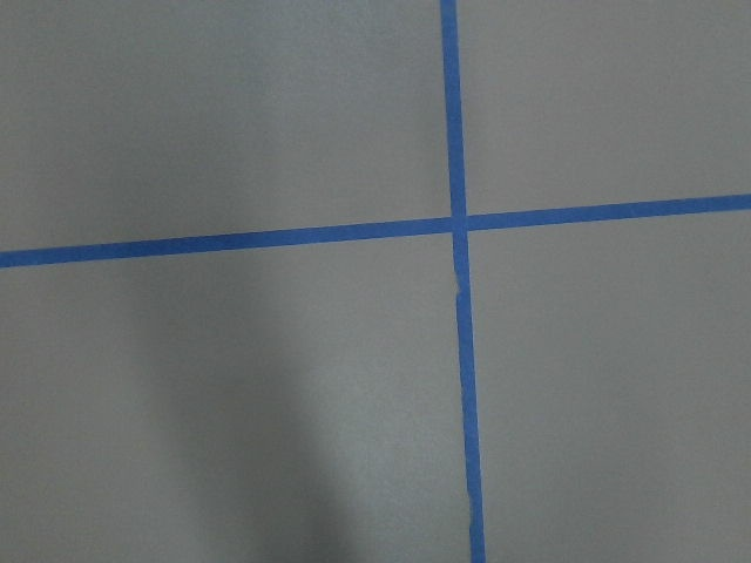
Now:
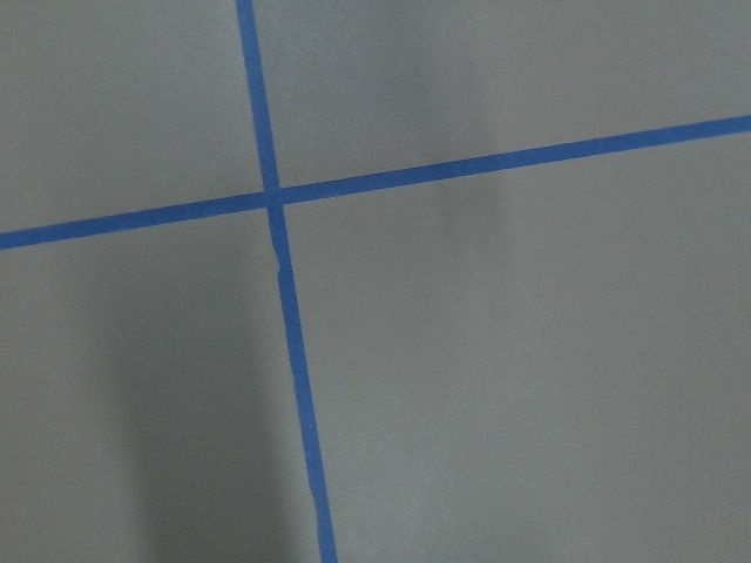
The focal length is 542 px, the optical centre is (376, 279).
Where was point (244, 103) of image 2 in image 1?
[442, 131]
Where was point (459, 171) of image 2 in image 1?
[631, 213]
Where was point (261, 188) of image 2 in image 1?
[449, 213]
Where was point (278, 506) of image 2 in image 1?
[436, 497]
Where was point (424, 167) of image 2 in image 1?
[600, 205]
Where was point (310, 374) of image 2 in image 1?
[476, 386]
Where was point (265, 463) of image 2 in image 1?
[429, 460]
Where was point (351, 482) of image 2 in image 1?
[502, 482]
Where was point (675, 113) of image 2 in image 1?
out of view
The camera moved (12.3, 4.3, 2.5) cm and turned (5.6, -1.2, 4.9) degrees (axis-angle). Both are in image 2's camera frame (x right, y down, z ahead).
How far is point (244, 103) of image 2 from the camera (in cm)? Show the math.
Same point in image 1: (442, 131)
Lens distortion: small
With the camera's turn undone = (442, 131) rotated by (-5.6, 1.2, -4.9) degrees = (442, 181)
Shift in x = 442 − 244 = 198 px
Pixels from centre = 442 − 376 = 66 px
Depth = (focal length × move right − pixels from centre × move ahead) / shift = (542 × 12.3 − 66 × 2.5) / 198 = (6666.6 − 165) / 198 = 6501.6 / 198 = 32.8 cm
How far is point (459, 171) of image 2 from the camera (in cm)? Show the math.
Same point in image 1: (631, 213)
Lens distortion: small
With the camera's turn undone = (631, 213) rotated by (-5.6, 1.2, -4.9) degrees = (638, 244)
Shift in x = 638 − 459 = 179 px
Pixels from centre = 638 − 376 = 262 px
Depth = (focal length × move right − pixels from centre × move ahead) / shift = (542 × 12.3 − 262 × 2.5) / 179 = (6666.6 − 655) / 179 = 6011.6 / 179 = 33.6 cm
